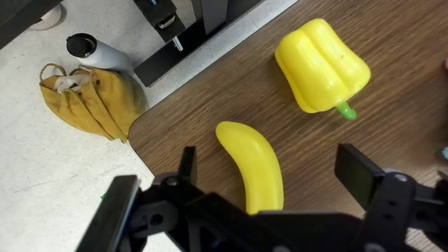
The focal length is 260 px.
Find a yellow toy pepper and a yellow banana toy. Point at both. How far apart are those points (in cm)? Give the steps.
Yellow toy pepper: at (321, 67), depth ≈ 16.4 cm
Yellow banana toy: at (260, 164), depth ≈ 19.0 cm
Offset across the image ≈ 7.5 cm
Depth offset = 19.0 - 16.4 = 2.6 cm
Straight-line distance = √(offset across the image² + depth offset²) = √(7.5² + 2.6²) = 7.9 cm
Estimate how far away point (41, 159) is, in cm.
92.2
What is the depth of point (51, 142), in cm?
91.6
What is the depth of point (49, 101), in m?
0.813
